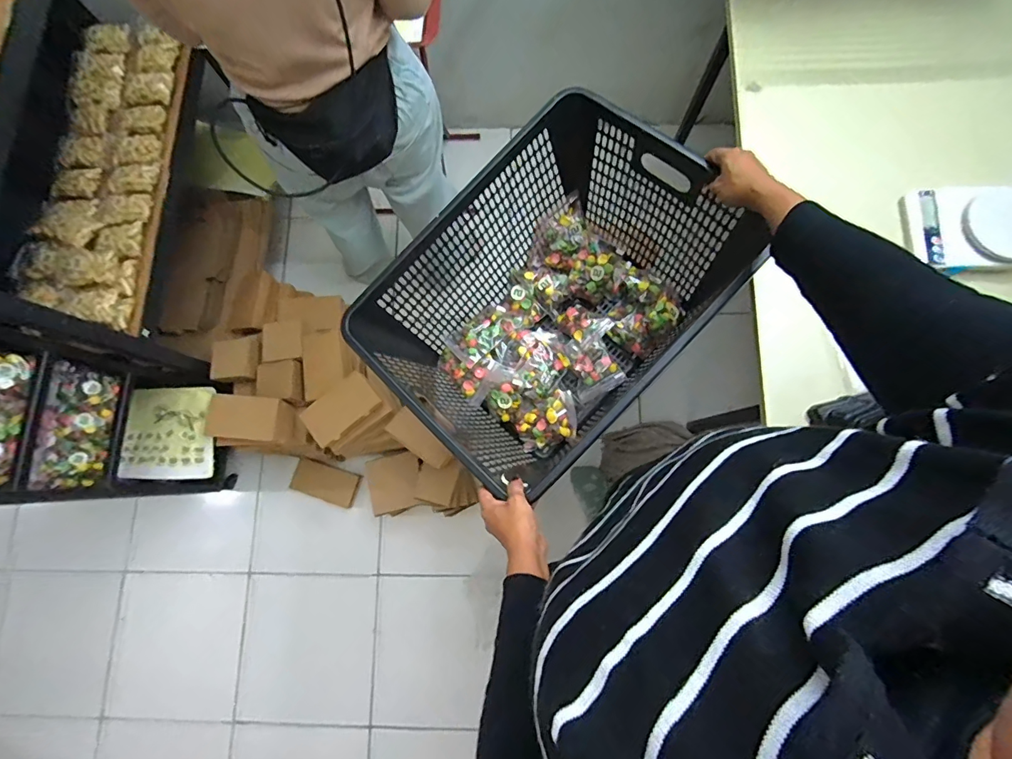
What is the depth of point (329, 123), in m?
0.685
